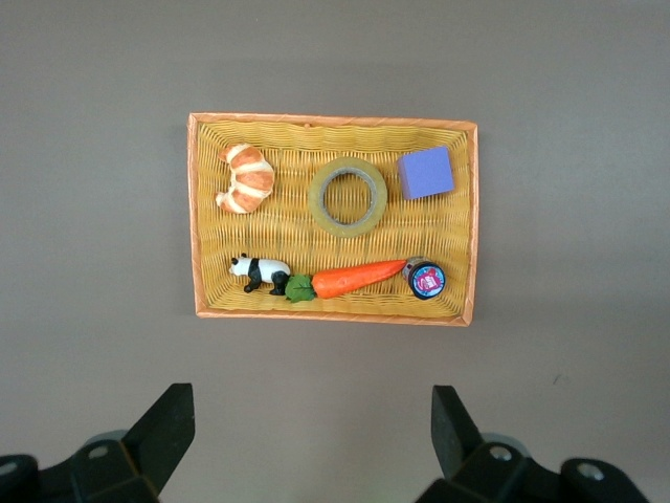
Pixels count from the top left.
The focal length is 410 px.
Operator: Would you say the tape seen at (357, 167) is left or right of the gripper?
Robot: Going by the photo, right.
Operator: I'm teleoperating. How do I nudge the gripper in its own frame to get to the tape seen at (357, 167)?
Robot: Shift 36 mm right, 150 mm up and 414 mm forward.
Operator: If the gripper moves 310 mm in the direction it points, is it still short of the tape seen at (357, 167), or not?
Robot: yes
